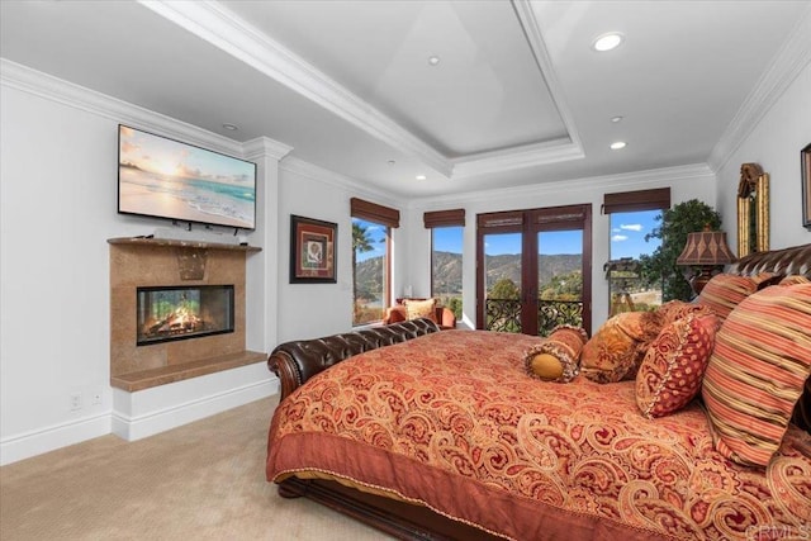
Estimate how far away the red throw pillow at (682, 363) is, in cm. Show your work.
Edge pixels: (691, 312), (657, 417)
True size ≈ 38.2 cm
Size in pixels = √((691 − 657)² + (417 − 312)²) = 110 px
Focal length ≈ 370 px
Distance = focal length × true size / size in pixels = 370 × 38.2 / 110 = 128.5 cm
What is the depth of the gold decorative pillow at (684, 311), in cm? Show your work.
Edge pixels: (659, 322), (718, 314)
True size ≈ 26.2 cm
Size in pixels = √((718 − 659)² + (322 − 314)²) = 60 px
Distance = focal length × true size / size in pixels = 370 × 26.2 / 60 = 161.6 cm
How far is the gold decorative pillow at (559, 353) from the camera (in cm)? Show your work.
Edge pixels: (525, 356), (581, 356)
True size ≈ 26.2 cm
Size in pixels = 581 − 525 = 56 px
Distance = focal length × true size / size in pixels = 370 × 26.2 / 56 = 173.1 cm
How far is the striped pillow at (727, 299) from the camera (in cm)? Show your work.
Edge pixels: (693, 302), (771, 275)
True size ≈ 39.4 cm
Size in pixels = √((771 − 693)² + (302 − 275)²) = 83 px
Distance = focal length × true size / size in pixels = 370 × 39.4 / 83 = 175.6 cm
